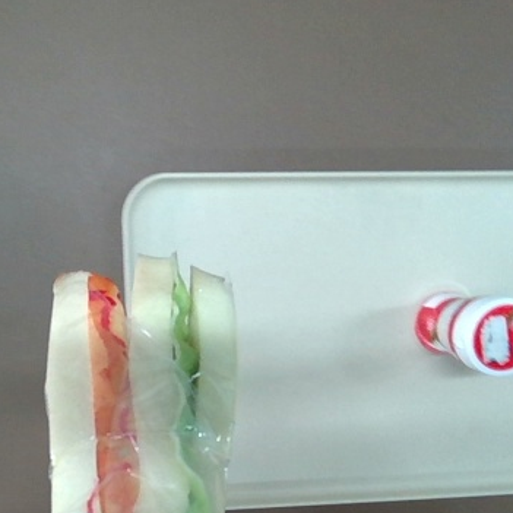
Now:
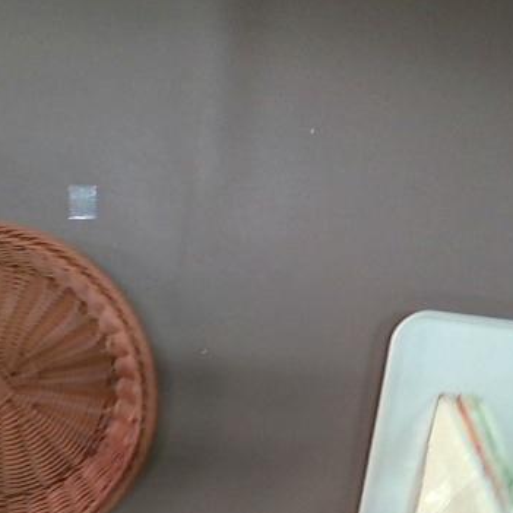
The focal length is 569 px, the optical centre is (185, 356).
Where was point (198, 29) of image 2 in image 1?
out of view
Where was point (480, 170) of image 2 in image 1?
out of view
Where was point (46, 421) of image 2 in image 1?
out of view
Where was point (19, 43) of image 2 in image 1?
out of view
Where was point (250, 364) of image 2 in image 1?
out of view
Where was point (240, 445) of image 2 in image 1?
out of view
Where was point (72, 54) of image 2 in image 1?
out of view
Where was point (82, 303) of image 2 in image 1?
out of view
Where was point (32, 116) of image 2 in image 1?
out of view
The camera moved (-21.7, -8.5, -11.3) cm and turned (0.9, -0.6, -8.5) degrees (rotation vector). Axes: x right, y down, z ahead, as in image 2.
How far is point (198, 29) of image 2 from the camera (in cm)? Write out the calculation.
In image 1: out of view, so can't triangulate
Depth ~ 49.3 cm
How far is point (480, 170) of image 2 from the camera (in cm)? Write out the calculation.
In image 1: out of view, so can't triangulate
Depth ~ 51.9 cm
